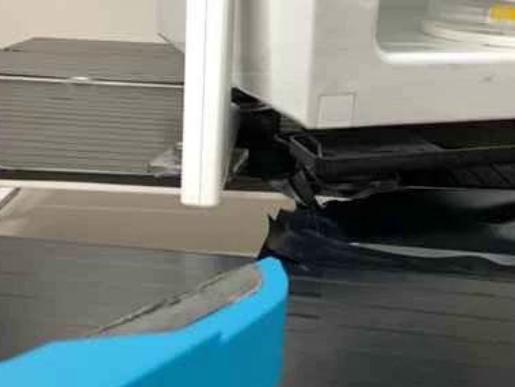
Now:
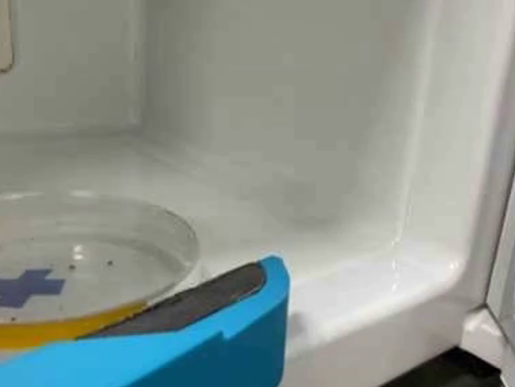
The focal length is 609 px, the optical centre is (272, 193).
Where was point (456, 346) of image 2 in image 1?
out of view
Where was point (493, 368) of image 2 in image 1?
out of view
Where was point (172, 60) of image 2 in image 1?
out of view
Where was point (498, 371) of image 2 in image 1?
out of view
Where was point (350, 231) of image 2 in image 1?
out of view
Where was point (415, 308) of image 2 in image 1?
out of view
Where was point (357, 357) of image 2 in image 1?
out of view
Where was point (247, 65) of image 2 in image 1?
out of view
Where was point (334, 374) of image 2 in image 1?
out of view
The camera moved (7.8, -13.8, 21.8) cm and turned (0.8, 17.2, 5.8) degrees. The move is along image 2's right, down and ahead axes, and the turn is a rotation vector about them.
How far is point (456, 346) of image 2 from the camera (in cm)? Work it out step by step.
In image 1: out of view, so can't triangulate
Estimated depth ≈ 25.4 cm
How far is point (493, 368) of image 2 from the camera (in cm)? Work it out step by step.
In image 1: out of view, so can't triangulate
Estimated depth ≈ 24.7 cm
